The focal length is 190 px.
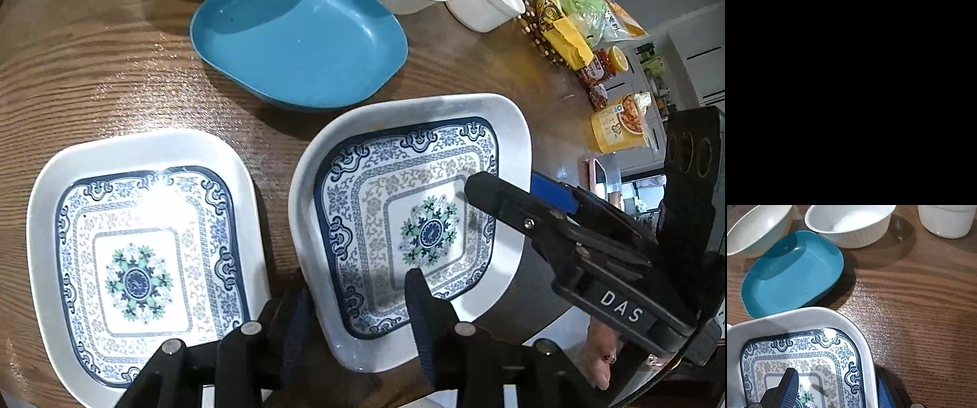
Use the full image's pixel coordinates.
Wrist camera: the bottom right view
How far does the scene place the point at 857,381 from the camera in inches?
4.82

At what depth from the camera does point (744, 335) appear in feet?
0.51

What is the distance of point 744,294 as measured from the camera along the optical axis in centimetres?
22.2

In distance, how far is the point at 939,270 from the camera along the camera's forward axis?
190 millimetres

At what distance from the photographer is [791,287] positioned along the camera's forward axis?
8.89 inches

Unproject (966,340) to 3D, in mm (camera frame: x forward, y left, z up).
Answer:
(148, -106, -29)

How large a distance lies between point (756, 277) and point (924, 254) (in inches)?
8.98

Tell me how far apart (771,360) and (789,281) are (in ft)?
0.38

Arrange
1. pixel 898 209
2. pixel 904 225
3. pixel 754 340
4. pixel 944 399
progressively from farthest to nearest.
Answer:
pixel 898 209
pixel 904 225
pixel 754 340
pixel 944 399

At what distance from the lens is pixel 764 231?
0.30 m

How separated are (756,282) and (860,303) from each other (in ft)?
0.52

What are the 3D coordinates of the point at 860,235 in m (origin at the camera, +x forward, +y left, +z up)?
(0.191, -0.010, 0.077)

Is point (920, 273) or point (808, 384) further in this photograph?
point (920, 273)

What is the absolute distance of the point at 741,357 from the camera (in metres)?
0.16

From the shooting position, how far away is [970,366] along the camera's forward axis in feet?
0.45

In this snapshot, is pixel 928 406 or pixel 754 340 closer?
pixel 928 406

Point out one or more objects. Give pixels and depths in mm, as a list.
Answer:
- ribbed white bowl (851, 213): 262 mm
- blue plate (794, 274): 236 mm

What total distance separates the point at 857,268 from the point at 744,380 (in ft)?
0.57
